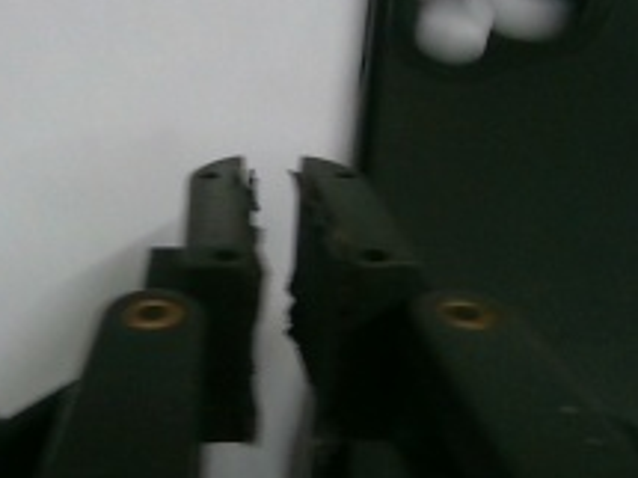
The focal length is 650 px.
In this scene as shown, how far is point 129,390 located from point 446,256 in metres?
0.085

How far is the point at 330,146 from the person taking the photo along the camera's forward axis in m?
0.159

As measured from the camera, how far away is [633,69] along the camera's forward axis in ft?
0.595

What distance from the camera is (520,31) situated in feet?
0.604

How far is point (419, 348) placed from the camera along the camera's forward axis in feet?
0.246

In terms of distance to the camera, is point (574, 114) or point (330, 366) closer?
point (330, 366)

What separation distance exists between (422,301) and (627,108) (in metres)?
0.121

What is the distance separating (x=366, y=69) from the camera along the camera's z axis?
17.2 cm

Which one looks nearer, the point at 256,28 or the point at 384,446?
the point at 384,446

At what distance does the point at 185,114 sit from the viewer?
0.520 ft

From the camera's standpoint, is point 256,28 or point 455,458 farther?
point 256,28

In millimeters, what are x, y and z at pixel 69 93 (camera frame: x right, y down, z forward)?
(-64, -37, 156)

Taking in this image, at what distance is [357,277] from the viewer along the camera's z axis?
0.081 meters

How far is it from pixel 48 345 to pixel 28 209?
34mm

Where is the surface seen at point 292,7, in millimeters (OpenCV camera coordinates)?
(-8, -67, 183)

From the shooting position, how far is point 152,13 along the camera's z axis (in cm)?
17.4

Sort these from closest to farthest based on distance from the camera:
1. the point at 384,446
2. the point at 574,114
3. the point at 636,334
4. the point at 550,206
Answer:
the point at 384,446
the point at 636,334
the point at 550,206
the point at 574,114

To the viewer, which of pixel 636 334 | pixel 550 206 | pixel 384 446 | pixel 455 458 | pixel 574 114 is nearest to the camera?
pixel 455 458

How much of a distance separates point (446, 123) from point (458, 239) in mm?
38

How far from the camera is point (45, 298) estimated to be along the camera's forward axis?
0.421 ft

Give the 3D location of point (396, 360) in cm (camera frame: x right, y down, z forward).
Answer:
(0.9, 1.5, 8.3)

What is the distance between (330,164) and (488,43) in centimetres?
8.8
